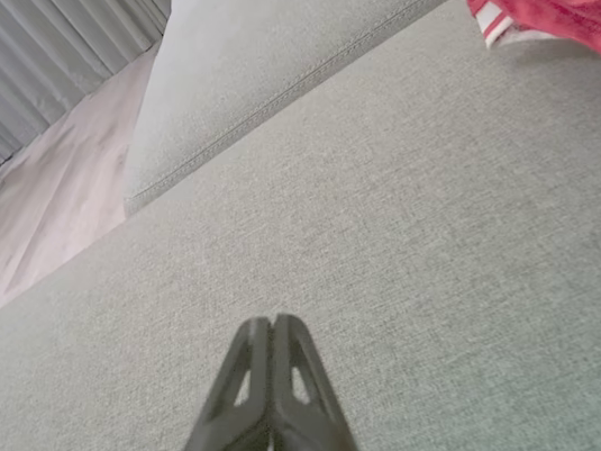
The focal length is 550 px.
Query: Taking 300 mm as the threshold, is pixel (420, 415) beyond it from the camera?
Result: nope
Query: Tell me which of pixel (121, 64) and pixel (558, 309) sits nearer to the lens.
Result: Pixel (558, 309) is closer to the camera.
Query: Quick sanity check: pixel (289, 295) more than 490 mm out from the camera?
Result: nope
Query: how far pixel (139, 267) from pixel (289, 295)
Report lengths in millimetres.
Result: They're about 146 mm apart.
